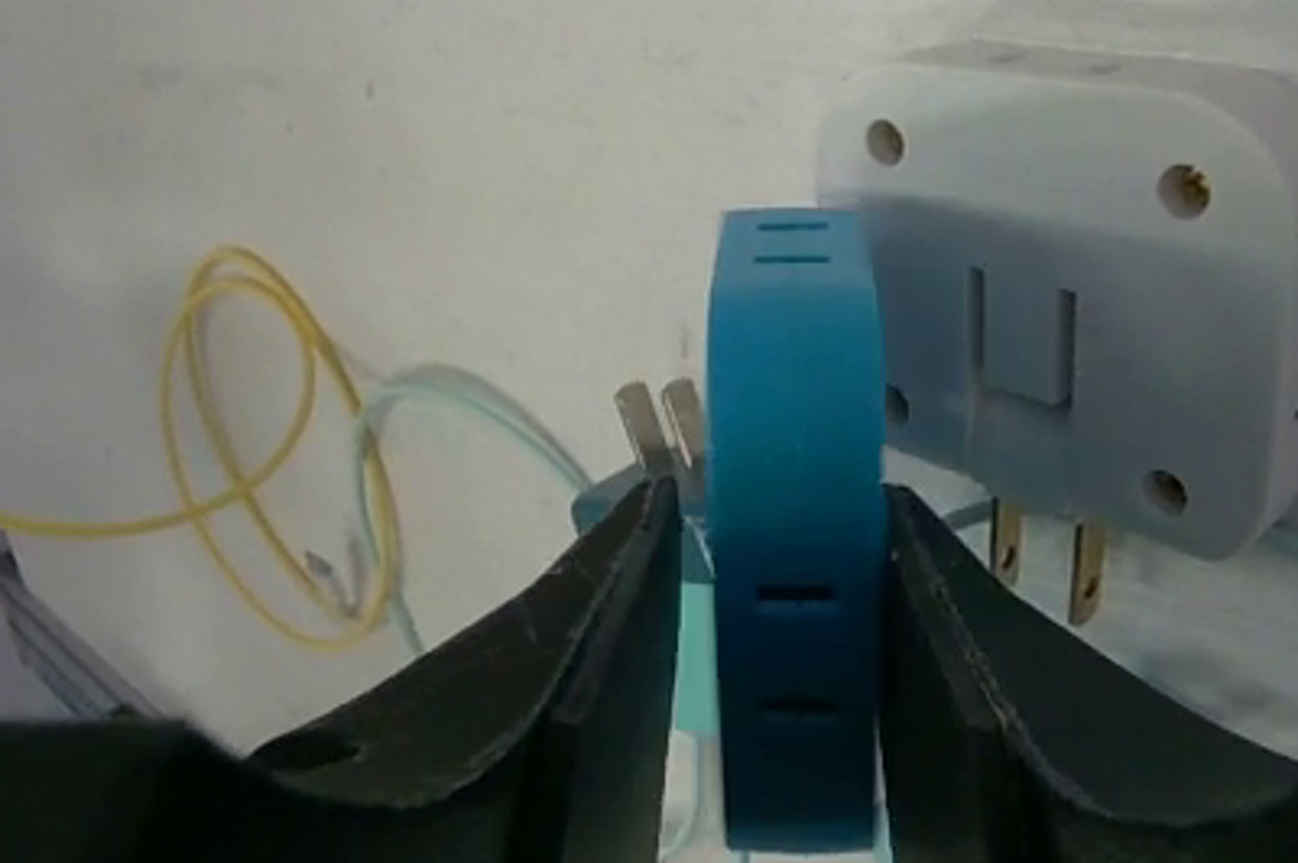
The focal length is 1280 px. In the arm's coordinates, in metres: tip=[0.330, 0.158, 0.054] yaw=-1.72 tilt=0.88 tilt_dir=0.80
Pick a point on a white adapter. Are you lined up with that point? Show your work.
White adapter: pixel (1114, 235)
Going straight down, the gripper lands at: (925, 433)
Error right in the picture: about 0.025 m
Error up in the picture: about 0.033 m
Picture right, in the arm's axes = (cos(yaw), sin(yaw)) = (cos(-1.72), sin(-1.72)) = (-0.149, -0.989)
Picture up, in the arm's axes = (-sin(yaw), cos(yaw)) = (0.989, -0.149)
Move = error right * picture right + error up * picture up = 0.025 * (-0.149, -0.989) + 0.033 * (0.989, -0.149) = (0.029, -0.030) m
Goal = tip + move = (0.330, 0.158) + (0.029, -0.030) = (0.359, 0.128) m
Length of the move = sqrt(0.029^2 + (-0.030)^2) = 0.042 m
Lined up (within 0.02 m)? 0.042 >= 0.02, so no
